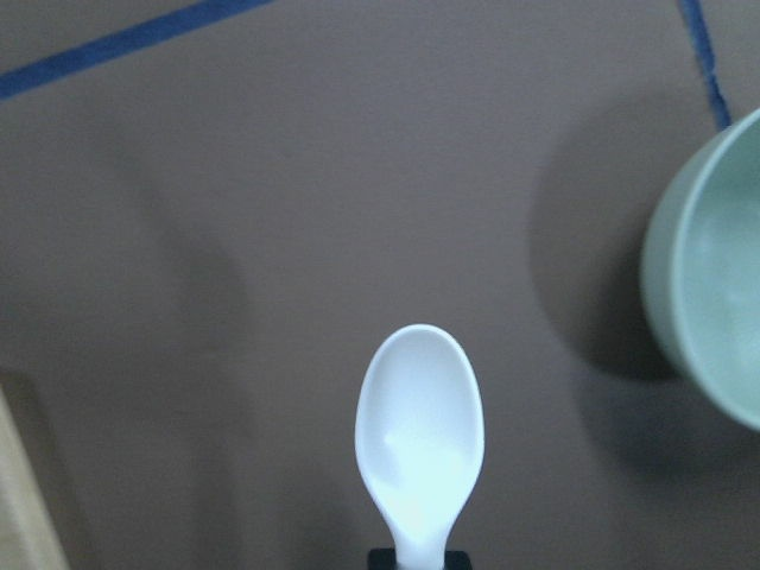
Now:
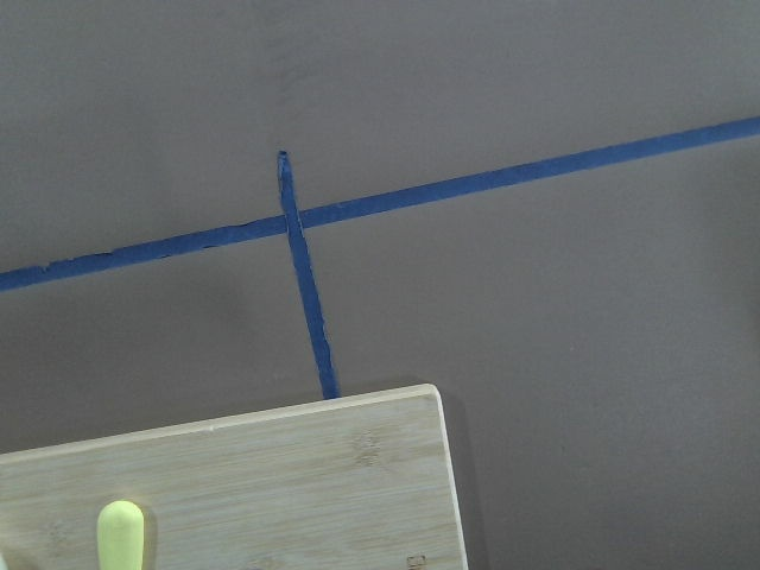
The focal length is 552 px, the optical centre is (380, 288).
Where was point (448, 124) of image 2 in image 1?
out of view
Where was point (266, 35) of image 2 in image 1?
out of view
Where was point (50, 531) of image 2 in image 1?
out of view
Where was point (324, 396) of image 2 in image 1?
out of view
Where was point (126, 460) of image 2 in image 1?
out of view
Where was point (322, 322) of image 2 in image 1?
out of view
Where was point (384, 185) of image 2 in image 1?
out of view
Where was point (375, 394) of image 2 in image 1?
out of view
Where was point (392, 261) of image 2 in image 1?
out of view
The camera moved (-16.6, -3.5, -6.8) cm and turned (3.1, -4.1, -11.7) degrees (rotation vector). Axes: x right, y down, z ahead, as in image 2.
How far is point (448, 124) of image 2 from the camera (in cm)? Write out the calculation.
In image 1: out of view, so can't triangulate
Depth by eye ~ 30.5 cm
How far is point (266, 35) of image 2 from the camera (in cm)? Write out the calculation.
In image 1: out of view, so can't triangulate
Depth by eye ~ 29.9 cm
